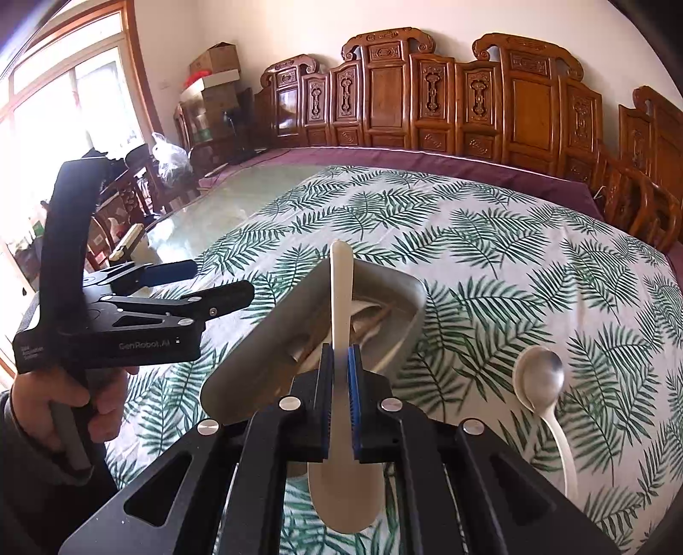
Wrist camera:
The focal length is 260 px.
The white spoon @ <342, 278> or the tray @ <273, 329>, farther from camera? The tray.
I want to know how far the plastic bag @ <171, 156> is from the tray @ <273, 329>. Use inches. 74.6 inches.
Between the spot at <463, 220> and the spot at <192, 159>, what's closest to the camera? The spot at <463, 220>.
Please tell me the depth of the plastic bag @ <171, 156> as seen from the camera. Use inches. 55.6 inches.
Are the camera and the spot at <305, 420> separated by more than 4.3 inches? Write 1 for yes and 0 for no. 0
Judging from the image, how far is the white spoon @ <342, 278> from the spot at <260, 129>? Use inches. 77.4 inches.
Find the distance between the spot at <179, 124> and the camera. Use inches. 56.3 inches.
